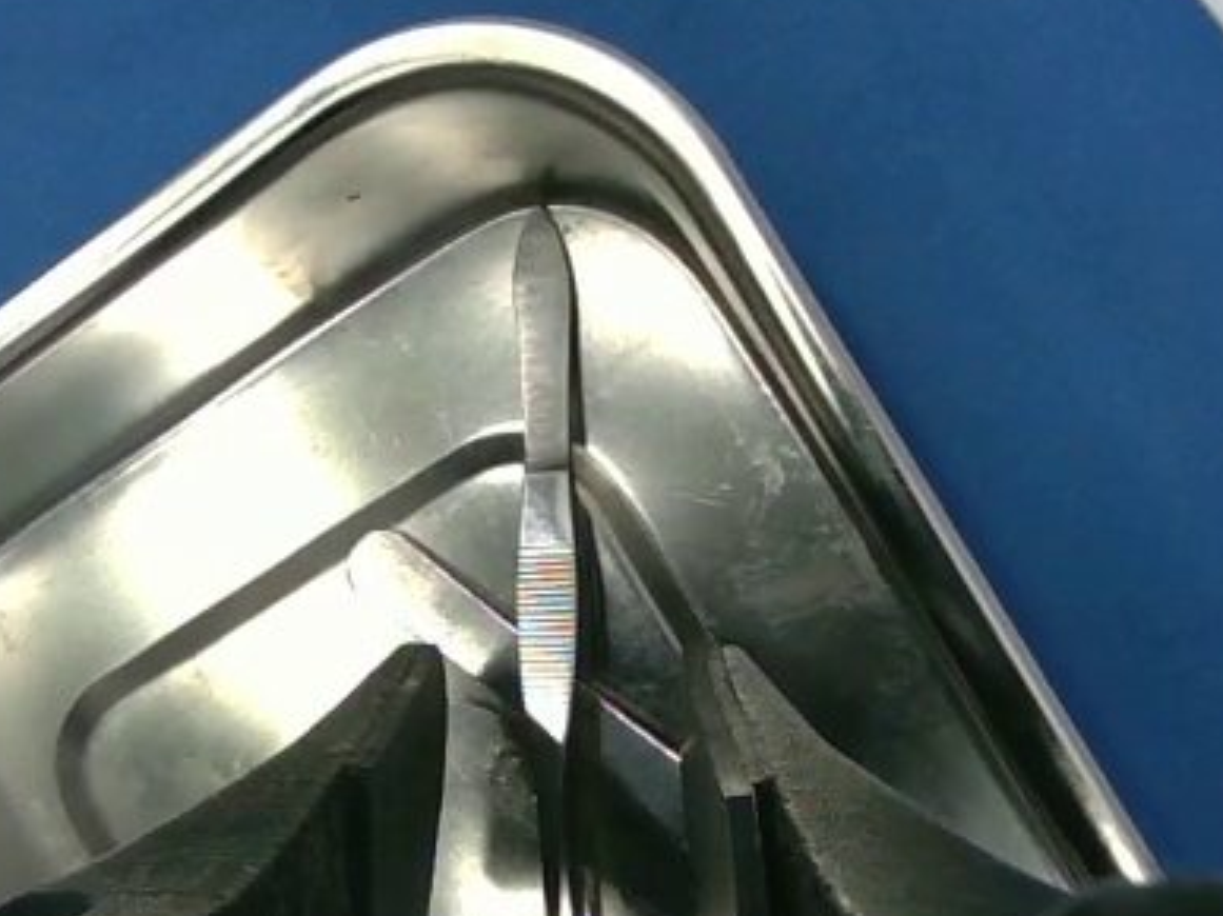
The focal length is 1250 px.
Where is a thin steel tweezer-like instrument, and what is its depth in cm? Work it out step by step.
Pixel: (545, 326)
Endpoints: (534, 210), (564, 894)
Span in the image = sqrt((564 - 534)**2 + (894 - 210)**2) = 685 px
Physical span ~ 9.0 cm
Distance = focal length * physical span / span in the image = 1250 * 9.0 / 685 = 16.4 cm
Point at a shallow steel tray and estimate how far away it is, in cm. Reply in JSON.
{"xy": [77, 573], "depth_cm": 17.5}
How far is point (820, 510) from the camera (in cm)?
15.7
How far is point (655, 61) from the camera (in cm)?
15.8
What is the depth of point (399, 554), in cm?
16.7
